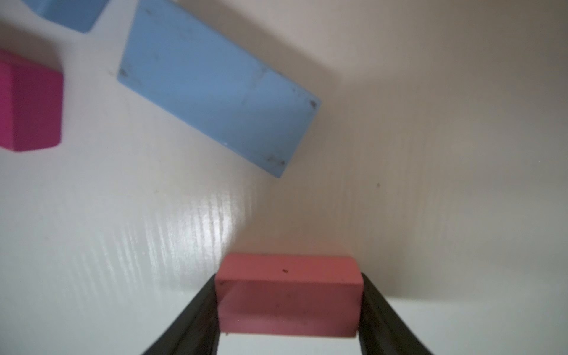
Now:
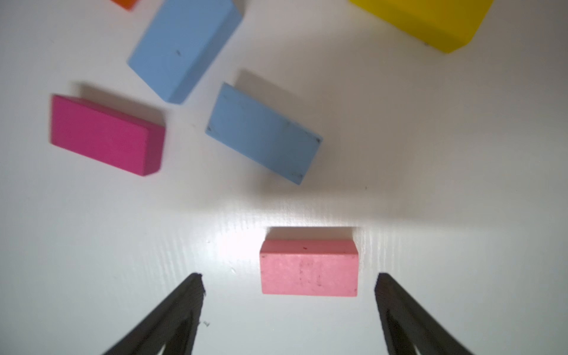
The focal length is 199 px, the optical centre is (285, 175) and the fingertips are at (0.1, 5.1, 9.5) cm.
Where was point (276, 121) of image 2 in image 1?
[242, 65]
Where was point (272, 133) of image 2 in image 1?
[234, 87]
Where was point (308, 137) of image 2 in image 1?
[297, 98]
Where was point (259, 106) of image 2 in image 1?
[212, 36]
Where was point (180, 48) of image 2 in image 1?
out of view
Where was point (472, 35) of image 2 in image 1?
out of view
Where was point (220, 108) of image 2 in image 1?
[140, 33]
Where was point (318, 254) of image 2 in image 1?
[303, 282]
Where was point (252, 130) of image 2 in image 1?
[200, 79]
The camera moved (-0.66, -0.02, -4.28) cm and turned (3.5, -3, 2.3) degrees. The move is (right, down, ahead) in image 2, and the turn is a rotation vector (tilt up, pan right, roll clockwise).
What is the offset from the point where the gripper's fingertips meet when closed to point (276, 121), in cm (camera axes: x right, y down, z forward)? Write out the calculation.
Same point in image 1: (242, 65)
Lens distortion: small
With the camera's turn undone = (242, 65) rotated by (-3.5, 3, -2.3) degrees = (250, 83)
Disparity in y = 83 − 121 = -38 px
Pixels from centre = 83 − 175 = -92 px
Depth = (focal length × move down − pixels from centre × move ahead) ÷ disparity = (199 × (-0.02) − (-92) × (-4.28)) ÷ (-38) = (-3.98 − 393.76) ÷ (-38) = -397.74 ÷ (-38) = 10.5 cm
Right of the camera ≈ -0.5 cm
Down from the camera ≈ -2.7 cm
Offset = (right, down, depth) − fingertips = (-0.5, -2.7, 10.5) − (0.1, 5.1, 9.5) = (-0.6, -7.8, 1.0) cm
Is that point where the fingertips would close? no
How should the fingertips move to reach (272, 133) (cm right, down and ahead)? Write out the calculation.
Same point in image 1: (234, 87)
Lens distortion: small
With the camera's turn undone = (234, 87) rotated by (-3.5, 3, -2.3) degrees = (243, 104)
Disparity in x = 243 − 272 = -29 px
Pixels from centre = 243 − 285 = -42 px
Depth = (focal length × move right − pixels from centre × move ahead) ÷ disparity = (199 × (-0.66) − (-42) × (-4.28)) ÷ (-29) = (-131.34 − 179.76) ÷ (-29) = -311.1 ÷ (-29) = 10.7 cm
Right of the camera ≈ -0.7 cm
Down from the camera ≈ -2.1 cm
Offset = (right, down, depth) − fingertips = (-0.7, -2.1, 10.7) − (0.1, 5.1, 9.5) = (-0.8, -7.2, 1.2) cm
Is that point where the fingertips would close? no
